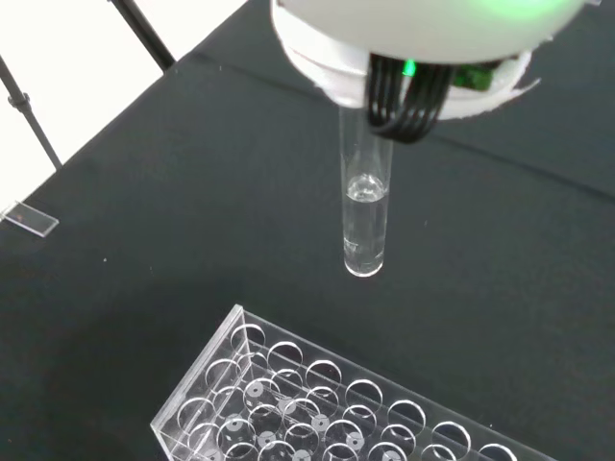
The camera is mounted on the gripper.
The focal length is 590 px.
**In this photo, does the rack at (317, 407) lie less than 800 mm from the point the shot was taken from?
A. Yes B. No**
A

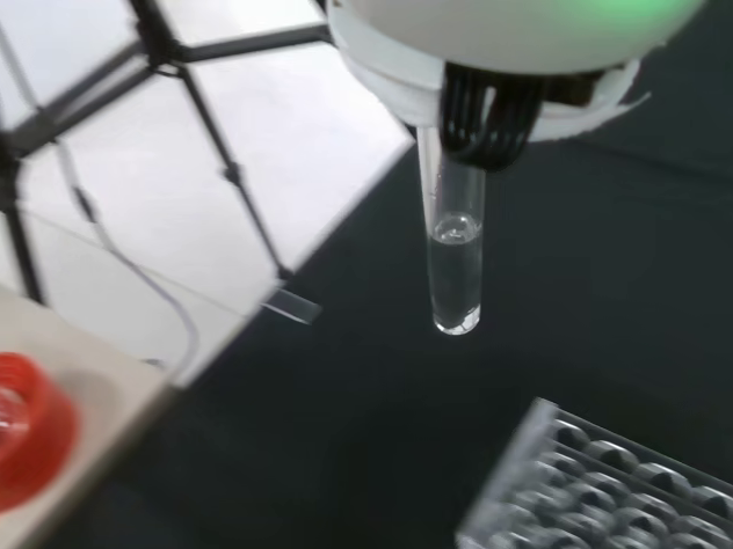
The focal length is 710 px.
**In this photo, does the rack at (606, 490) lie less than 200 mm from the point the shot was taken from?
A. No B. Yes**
A

